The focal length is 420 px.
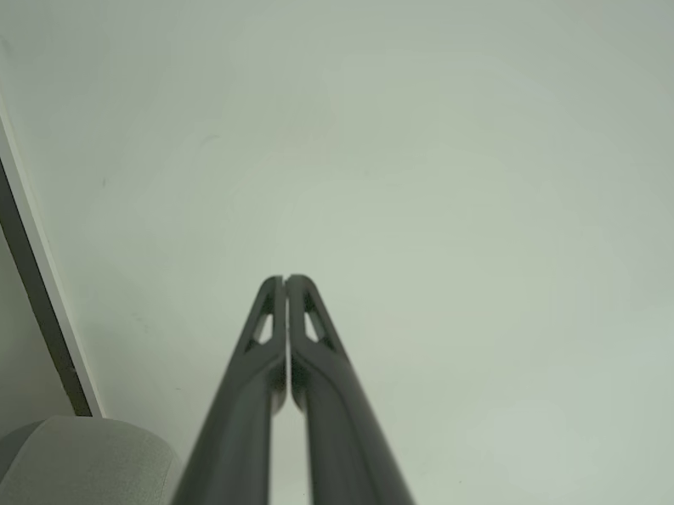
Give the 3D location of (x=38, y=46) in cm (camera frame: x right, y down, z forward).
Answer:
(-40.9, -28.7, 51.2)

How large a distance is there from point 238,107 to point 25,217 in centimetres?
40.9

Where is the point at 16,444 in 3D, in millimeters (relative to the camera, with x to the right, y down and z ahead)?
(-492, 299, 565)

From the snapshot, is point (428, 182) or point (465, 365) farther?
point (465, 365)

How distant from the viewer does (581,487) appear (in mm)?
1159

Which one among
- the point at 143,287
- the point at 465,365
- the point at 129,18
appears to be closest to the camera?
the point at 129,18

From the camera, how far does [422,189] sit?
2.234ft

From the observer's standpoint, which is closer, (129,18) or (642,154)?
(129,18)

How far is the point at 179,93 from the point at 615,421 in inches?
44.98

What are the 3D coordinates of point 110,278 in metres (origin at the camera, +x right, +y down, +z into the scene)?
(-0.415, 0.048, 0.715)

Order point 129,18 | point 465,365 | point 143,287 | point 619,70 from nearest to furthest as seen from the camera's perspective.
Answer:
point 129,18, point 619,70, point 143,287, point 465,365

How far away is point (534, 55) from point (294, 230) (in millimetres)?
419

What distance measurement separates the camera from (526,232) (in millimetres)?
738

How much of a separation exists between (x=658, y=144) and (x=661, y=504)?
1117 millimetres

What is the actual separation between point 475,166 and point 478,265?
0.18 metres

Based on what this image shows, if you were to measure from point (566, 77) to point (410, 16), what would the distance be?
23.7cm

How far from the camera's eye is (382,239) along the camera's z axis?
2.369 ft

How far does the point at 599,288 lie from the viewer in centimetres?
80.8

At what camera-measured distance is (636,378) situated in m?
0.94

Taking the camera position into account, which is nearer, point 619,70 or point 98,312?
point 619,70

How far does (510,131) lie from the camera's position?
64.7 cm

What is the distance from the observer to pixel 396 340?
842 mm

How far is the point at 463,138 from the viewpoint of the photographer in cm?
64.5
